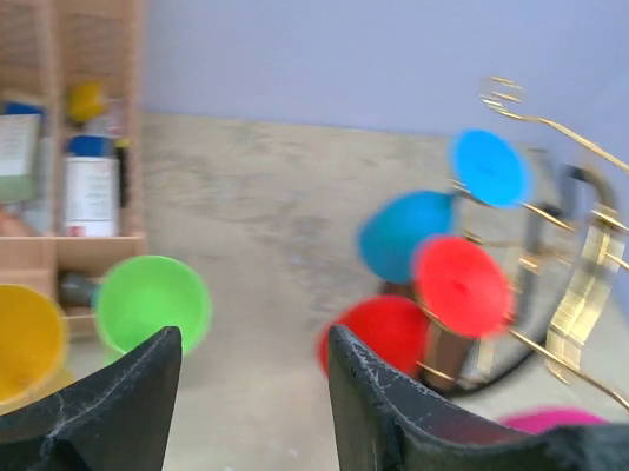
Q1. Lateral shift needed to align the end effector with the red cup at (389, 323)?
(A) left by 9.7 centimetres (B) right by 9.7 centimetres
A1. (B) right by 9.7 centimetres

Q2. In the direction the gripper is pointing, how far off is the red cup at (389, 323)?
(A) 7.8 centimetres (B) 12.6 centimetres (C) 33.1 centimetres (D) 20.5 centimetres
A2. (B) 12.6 centimetres

